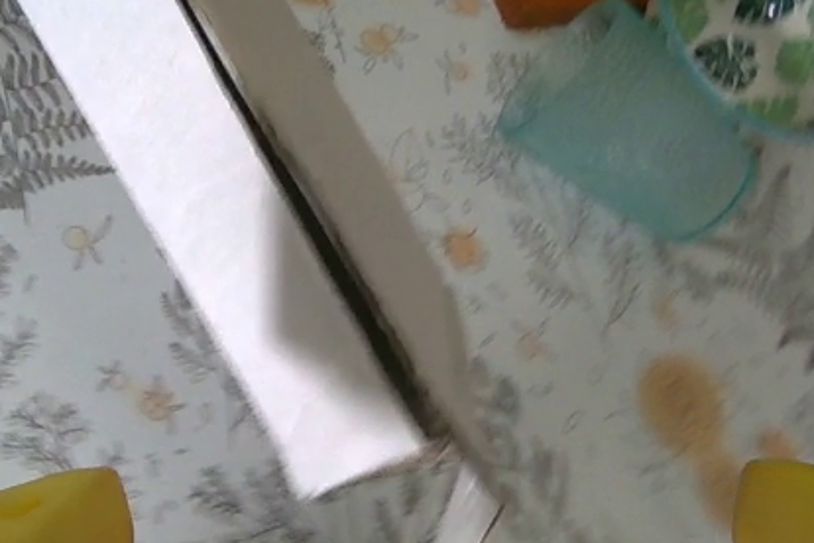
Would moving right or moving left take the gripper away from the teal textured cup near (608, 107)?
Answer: left
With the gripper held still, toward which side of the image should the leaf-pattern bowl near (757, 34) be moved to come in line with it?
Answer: left
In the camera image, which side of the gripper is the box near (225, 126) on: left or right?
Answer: left
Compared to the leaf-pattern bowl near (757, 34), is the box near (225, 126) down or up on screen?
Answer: down
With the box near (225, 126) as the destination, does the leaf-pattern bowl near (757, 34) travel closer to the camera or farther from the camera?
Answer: closer
